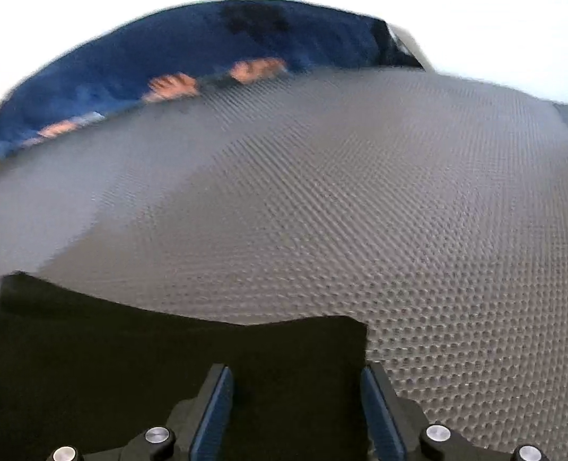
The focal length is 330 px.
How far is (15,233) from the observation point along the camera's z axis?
0.242 meters

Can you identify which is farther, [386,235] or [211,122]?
[211,122]

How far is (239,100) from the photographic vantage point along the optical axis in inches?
12.52

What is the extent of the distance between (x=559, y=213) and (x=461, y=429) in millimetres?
175

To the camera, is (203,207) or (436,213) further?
(203,207)

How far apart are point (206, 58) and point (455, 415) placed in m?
0.375

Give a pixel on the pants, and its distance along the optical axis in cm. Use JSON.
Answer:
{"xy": [139, 379], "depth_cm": 12.3}

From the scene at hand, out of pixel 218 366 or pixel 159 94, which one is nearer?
pixel 218 366

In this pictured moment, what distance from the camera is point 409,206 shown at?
189 millimetres

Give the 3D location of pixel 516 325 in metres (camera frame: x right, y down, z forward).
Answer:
(0.116, 0.042, 0.127)

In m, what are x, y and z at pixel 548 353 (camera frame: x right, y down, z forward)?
(0.131, 0.054, 0.113)

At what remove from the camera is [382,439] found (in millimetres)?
73

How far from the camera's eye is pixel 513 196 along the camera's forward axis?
18.8 cm

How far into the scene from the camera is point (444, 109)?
0.273 meters

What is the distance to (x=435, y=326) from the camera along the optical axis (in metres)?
0.134

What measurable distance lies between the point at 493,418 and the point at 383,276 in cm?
8.8

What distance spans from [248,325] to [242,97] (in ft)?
0.838

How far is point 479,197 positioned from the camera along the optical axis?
0.621 feet
